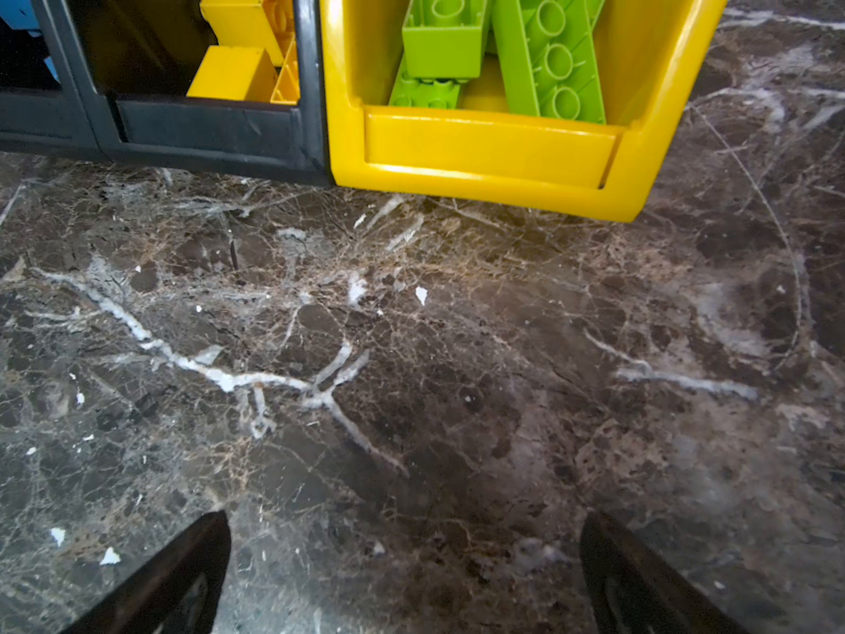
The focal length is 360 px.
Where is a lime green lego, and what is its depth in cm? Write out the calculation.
Position in the image: (541, 29)
Edges: (502, 69), (594, 54)
Apparent span = √((594 - 502)² + (69 - 54)²) = 93 px
Actual span ≈ 3.7 cm
Distance from the camera = focal length × actual span / apparent span = 360 × 3.7 / 93 = 14.3 cm
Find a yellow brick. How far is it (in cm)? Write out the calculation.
Position in the image: (235, 73)
Edges: (198, 70), (276, 75)
Apparent span = √((276 - 198)² + (75 - 70)²) = 78 px
Actual span ≈ 3.7 cm
Distance from the camera = focal length × actual span / apparent span = 360 × 3.7 / 78 = 17.1 cm
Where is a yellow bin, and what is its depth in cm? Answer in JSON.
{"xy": [576, 168], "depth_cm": 12.7}
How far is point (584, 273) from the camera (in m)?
0.153
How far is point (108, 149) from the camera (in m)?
0.173
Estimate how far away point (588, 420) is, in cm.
13.5
